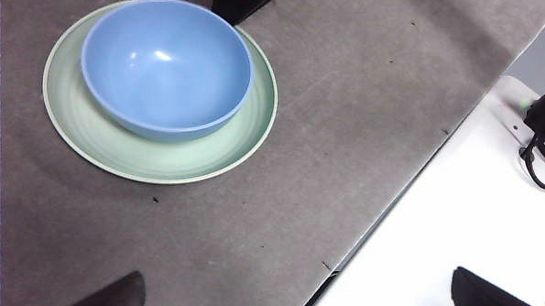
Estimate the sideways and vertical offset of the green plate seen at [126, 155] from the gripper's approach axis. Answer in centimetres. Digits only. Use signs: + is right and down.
-14.9, 3.4
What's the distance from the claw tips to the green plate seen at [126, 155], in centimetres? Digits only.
28.3
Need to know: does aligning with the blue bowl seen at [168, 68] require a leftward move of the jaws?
yes
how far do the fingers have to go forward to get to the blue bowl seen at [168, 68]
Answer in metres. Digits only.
0.311
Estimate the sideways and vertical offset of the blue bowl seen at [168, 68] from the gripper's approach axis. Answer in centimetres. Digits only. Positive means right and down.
-12.9, -3.2
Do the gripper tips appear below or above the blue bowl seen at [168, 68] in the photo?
below
